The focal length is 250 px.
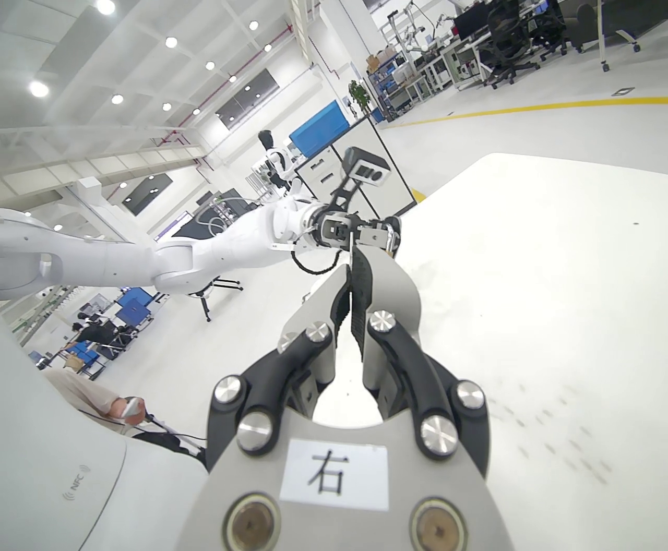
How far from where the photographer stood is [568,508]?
155mm

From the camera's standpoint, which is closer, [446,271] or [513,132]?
[446,271]

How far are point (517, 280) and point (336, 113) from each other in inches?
92.30

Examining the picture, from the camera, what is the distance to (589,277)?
26.4cm

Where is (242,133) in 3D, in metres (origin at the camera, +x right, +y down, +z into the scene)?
(-2.548, -3.357, 6.339)

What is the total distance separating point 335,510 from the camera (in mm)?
49

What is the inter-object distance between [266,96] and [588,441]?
7735 millimetres

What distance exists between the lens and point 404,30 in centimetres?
539.5

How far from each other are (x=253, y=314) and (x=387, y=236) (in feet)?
9.453

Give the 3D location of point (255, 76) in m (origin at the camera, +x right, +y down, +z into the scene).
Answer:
(-2.146, -4.634, 6.000)

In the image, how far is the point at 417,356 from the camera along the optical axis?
0.251 ft

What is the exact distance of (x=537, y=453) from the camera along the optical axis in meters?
0.192

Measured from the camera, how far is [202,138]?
6.366 meters

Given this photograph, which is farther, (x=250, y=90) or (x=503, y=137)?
(x=250, y=90)

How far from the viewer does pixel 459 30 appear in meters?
3.908

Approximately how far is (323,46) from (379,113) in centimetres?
206.0

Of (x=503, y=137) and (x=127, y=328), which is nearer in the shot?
(x=503, y=137)

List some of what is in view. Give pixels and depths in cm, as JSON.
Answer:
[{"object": "padlock", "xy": [390, 238], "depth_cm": 34.3}]
